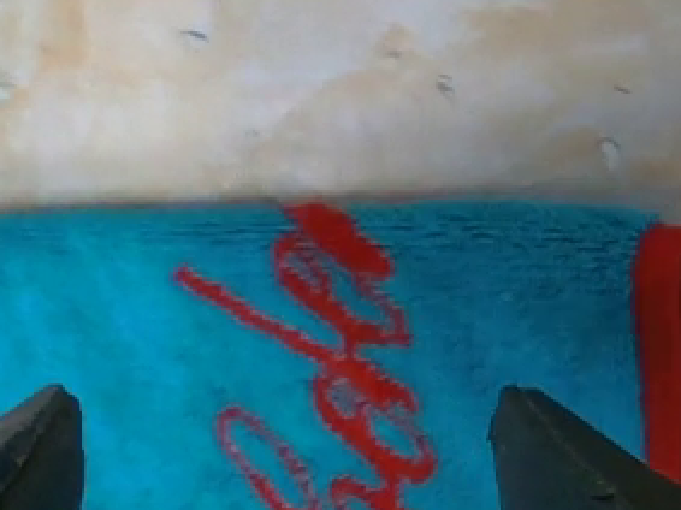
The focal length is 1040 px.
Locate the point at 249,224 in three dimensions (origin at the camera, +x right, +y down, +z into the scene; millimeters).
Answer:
(-17, -5, 191)

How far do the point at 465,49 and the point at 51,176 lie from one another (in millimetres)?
101

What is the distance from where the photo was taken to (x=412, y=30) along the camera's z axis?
0.585ft

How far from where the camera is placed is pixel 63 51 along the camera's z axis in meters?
0.218

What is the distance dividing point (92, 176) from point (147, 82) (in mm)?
26

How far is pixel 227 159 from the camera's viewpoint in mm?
203

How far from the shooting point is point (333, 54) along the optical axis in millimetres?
187

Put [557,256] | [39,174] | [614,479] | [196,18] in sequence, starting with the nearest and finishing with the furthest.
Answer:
[614,479], [557,256], [196,18], [39,174]

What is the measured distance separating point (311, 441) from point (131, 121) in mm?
75

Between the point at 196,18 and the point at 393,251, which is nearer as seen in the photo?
the point at 393,251

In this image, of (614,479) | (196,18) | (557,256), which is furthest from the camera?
(196,18)

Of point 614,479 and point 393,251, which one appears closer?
point 614,479

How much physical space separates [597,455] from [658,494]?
0.011 meters

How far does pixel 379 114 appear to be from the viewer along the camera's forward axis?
18.5cm

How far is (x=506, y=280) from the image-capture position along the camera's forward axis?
165 millimetres

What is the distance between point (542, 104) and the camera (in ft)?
0.557

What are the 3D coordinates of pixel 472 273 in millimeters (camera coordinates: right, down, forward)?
(21, 3, 168)

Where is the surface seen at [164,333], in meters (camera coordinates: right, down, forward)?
(-0.035, 0.016, 0.206)

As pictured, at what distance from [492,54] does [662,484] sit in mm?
89

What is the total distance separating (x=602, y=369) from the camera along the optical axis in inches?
6.33

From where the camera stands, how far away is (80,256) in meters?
0.212

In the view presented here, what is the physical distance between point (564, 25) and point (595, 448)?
0.077 meters
